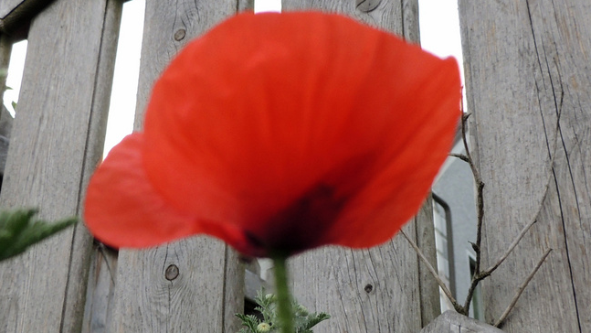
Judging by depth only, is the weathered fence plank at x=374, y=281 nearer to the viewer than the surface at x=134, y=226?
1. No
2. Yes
1. No
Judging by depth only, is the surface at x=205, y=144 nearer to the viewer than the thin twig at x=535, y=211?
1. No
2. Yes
2. Yes
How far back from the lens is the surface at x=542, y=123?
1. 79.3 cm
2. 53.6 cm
1. 79.3 cm
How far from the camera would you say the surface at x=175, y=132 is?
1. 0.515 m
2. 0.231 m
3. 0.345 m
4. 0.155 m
3. 0.345 m
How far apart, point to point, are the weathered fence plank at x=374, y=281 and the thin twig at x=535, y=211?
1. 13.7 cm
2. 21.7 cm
1. 13.7 cm
